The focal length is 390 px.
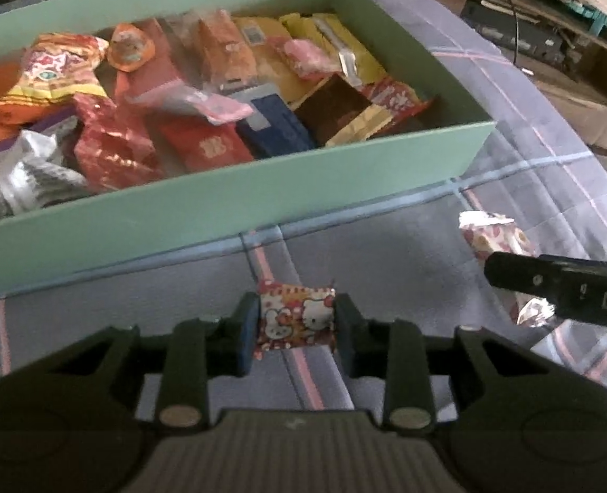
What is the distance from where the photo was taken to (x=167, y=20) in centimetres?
29.8

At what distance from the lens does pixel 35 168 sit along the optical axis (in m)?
0.165

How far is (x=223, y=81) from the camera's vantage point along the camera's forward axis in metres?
0.253

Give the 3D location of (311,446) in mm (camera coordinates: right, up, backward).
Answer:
(1, -32, -56)

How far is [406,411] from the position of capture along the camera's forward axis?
66mm

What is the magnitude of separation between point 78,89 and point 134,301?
0.145 meters

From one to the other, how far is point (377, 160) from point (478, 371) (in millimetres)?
159

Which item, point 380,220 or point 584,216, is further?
point 584,216

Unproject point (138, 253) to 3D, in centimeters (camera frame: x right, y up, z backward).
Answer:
(-8.7, -0.5, -19.6)

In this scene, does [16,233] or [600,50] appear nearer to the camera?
[16,233]

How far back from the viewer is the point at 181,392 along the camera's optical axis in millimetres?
69

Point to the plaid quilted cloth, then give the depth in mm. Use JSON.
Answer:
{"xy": [527, 164], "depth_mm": 309}

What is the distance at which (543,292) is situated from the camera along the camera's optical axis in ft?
0.480

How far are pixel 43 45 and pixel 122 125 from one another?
9.5 centimetres

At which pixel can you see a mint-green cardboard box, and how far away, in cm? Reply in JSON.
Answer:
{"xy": [183, 207], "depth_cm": 18.1}

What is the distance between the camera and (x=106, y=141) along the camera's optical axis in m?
0.202

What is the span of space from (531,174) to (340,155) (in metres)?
0.213

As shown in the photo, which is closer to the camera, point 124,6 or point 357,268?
point 357,268

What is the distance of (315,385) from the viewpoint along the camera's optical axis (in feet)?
0.611
